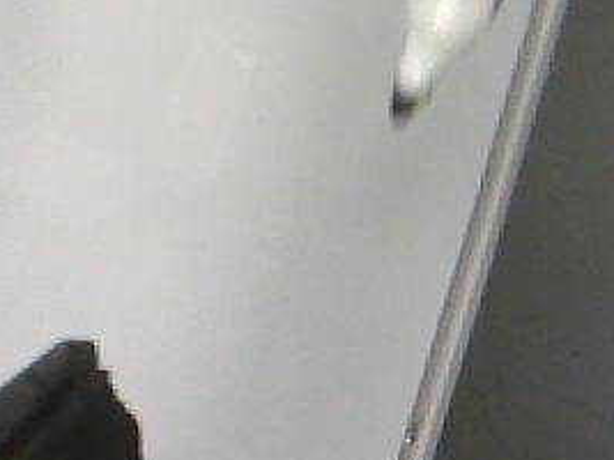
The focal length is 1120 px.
Hey, which is nearer the camera, pixel (527, 440) or pixel (238, 272)?
Answer: Pixel (238, 272) is closer to the camera.
How far does pixel (136, 102) sit from pixel (238, 272)?
Answer: Somewhere around 7 cm.
Would you say pixel (136, 102) sits under 40 cm away from the camera? (Y/N)
Answer: Y
what is the distance from camera to pixel (585, 438) minus the distance to pixel (290, 458)
Answer: Depth difference is 66 cm.
Tell me which of pixel (90, 456) and pixel (5, 40) sits nearer to the lens.
Answer: Pretty sure it's pixel (90, 456).
Kindly provide the distance between pixel (290, 458) and pixel (527, 440).
Answer: About 71 cm.
Tell me the distance between pixel (90, 456) and pixel (5, 40).
Answer: Looks like 22 cm.
